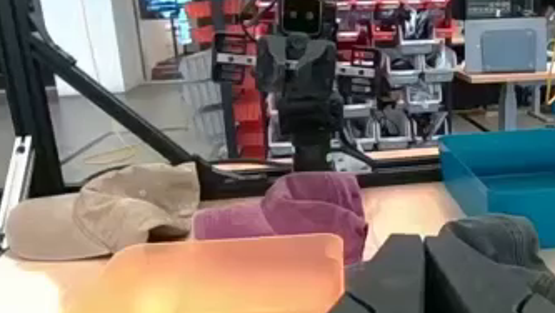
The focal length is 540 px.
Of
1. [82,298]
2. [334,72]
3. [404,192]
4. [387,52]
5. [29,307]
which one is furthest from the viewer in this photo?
[387,52]

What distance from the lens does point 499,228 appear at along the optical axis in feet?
1.507

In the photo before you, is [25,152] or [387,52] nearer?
[25,152]

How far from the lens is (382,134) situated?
7.781ft

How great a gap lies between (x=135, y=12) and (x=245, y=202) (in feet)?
16.556

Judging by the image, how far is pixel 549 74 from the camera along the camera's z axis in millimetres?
2108

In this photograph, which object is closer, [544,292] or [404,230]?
[544,292]

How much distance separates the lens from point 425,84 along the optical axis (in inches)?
86.93

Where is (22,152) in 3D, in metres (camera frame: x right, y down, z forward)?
(-0.318, -0.005, 0.748)

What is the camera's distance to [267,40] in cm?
58.8

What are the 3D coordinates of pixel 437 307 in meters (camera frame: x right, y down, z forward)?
(0.026, 0.024, 0.084)

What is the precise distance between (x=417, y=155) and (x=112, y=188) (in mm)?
432

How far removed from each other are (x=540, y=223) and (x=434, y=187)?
23.7cm

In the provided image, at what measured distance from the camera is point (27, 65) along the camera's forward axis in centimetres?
73.5

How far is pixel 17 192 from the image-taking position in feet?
2.376

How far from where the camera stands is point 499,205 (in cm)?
51.4

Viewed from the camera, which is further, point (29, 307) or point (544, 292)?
point (29, 307)

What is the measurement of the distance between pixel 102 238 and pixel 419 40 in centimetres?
181.8

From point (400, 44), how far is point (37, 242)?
177.4 cm

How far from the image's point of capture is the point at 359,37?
227.4 centimetres

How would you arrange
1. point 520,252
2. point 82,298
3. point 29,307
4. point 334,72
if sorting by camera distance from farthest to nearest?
point 334,72, point 29,307, point 520,252, point 82,298

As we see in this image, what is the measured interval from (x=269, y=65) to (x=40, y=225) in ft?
1.048

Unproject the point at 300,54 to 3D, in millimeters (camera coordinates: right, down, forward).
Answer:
(28, -111, 588)
